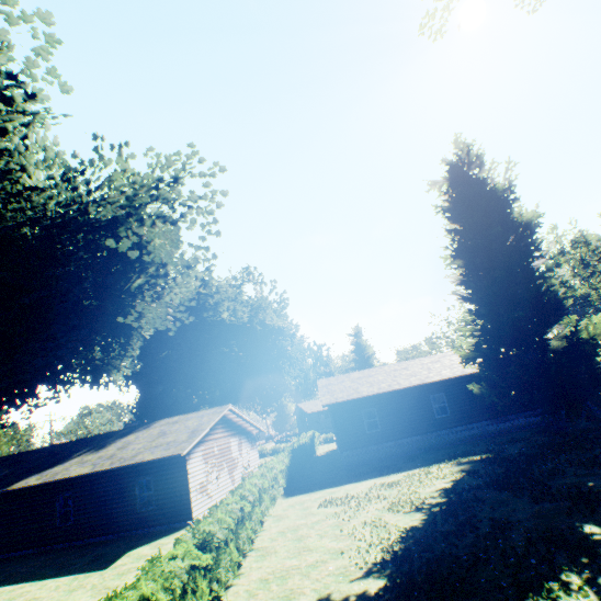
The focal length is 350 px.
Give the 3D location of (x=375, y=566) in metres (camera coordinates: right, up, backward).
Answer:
(1.96, -6.92, -8.64)

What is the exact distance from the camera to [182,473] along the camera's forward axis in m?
18.2

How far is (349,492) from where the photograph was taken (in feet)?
54.9

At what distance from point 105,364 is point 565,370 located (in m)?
24.0

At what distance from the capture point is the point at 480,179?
2542 cm

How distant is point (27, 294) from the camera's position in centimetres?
1718

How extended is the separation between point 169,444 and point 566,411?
2189cm

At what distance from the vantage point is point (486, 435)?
76.5ft

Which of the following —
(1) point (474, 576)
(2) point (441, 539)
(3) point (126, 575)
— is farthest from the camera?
(3) point (126, 575)

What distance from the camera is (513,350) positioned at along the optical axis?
2295cm

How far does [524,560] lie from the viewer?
24.0 ft

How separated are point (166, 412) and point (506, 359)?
1340 inches

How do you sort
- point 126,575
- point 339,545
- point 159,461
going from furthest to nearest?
point 159,461, point 126,575, point 339,545

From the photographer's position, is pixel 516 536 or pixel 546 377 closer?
pixel 516 536

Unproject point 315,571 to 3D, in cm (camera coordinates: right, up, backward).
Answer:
(41, -741, -911)

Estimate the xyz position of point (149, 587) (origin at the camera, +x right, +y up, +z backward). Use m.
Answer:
(-2.57, -4.91, -5.81)

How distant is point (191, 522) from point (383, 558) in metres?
12.2

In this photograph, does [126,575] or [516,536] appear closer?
[516,536]

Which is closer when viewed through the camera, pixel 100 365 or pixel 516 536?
pixel 516 536

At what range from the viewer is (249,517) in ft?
40.5

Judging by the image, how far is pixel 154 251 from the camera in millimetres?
14866

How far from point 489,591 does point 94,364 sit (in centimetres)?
1830

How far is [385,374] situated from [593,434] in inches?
521
